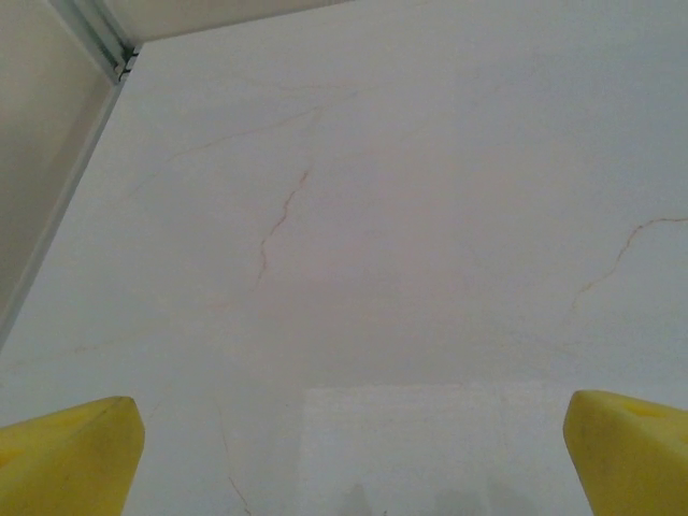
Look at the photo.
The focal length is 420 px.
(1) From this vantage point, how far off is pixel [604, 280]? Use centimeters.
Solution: It's roughly 22.1 centimeters from the lens.
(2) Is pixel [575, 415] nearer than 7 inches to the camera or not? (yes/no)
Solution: yes
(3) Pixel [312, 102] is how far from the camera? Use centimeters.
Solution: Around 34.5 centimeters.
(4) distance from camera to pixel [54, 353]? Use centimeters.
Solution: Its depth is about 27.0 centimeters.
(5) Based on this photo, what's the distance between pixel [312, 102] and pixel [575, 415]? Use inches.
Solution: Roughly 12.2 inches.
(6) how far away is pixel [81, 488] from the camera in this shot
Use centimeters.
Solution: Roughly 7.5 centimeters.
